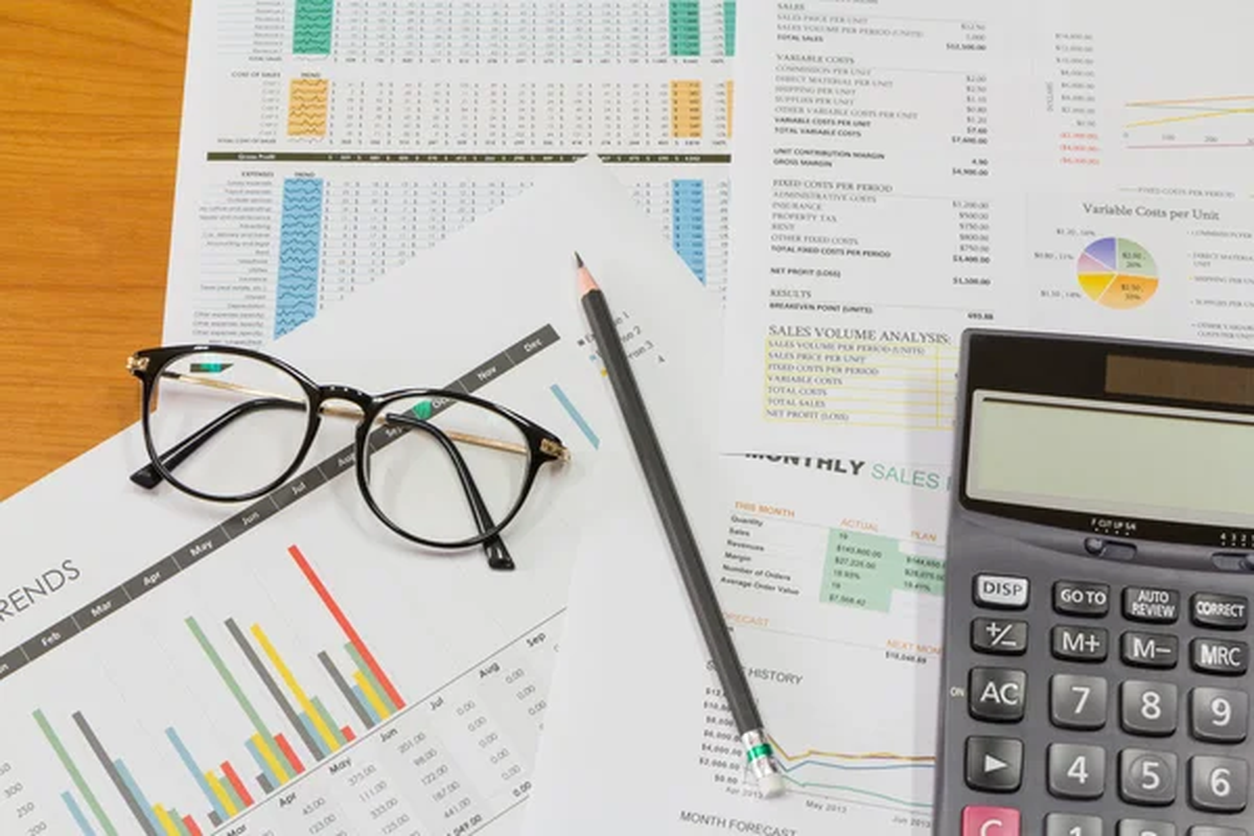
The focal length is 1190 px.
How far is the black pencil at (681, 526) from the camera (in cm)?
49.7
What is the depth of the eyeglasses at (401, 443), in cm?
52.8
